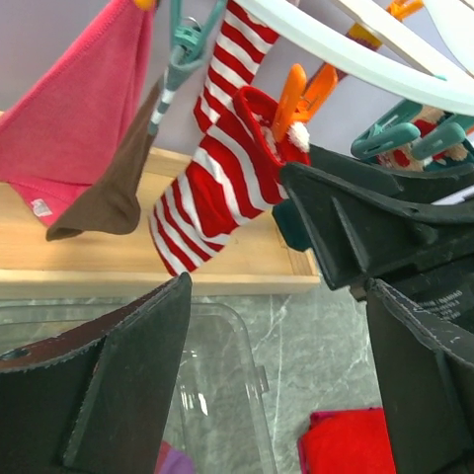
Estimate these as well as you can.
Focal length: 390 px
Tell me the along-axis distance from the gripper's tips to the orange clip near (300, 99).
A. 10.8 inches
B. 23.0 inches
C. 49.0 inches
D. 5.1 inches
D
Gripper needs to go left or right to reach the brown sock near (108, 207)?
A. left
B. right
A
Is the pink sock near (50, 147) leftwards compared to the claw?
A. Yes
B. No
A
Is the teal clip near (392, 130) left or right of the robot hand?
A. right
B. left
A
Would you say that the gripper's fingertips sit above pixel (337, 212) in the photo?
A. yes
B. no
B
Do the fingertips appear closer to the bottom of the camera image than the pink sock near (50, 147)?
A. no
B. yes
B
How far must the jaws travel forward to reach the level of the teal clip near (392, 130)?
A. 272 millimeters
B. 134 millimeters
B
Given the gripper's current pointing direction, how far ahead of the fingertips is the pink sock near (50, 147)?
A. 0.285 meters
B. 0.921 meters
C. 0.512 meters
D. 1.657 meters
A
